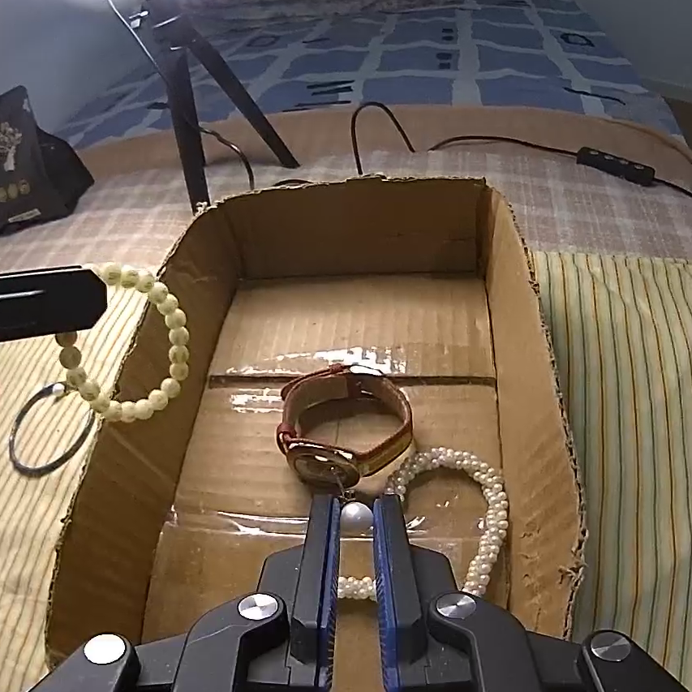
Question: In the camera's image, would moving the black tripod @ <165, 30> straight to the right head it toward the brown-strap watch @ <323, 466>?
Answer: Yes

Question: If a robot told to pick up whichever of the brown-strap watch @ <323, 466> or the black tripod @ <165, 30> is on the left grabbed the wrong one, which did it grab?
Answer: The brown-strap watch

